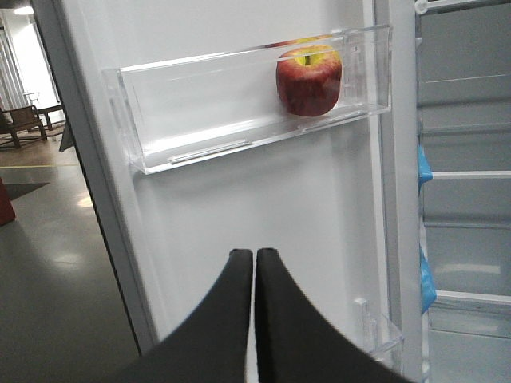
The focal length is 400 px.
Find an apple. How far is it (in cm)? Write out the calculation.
Location: (307, 77)
Edge pixels: (276, 80), (340, 80)
Size in pixels = 340 - 276 = 64 px
Physical size ~ 6.4 cm
Depth = focal length * physical size / size in pixels = 400 * 6.4 / 64 = 40.0 cm
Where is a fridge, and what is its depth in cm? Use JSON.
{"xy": [201, 169], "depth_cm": 42.1}
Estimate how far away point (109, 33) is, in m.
0.34
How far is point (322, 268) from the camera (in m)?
0.54
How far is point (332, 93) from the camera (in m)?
0.40
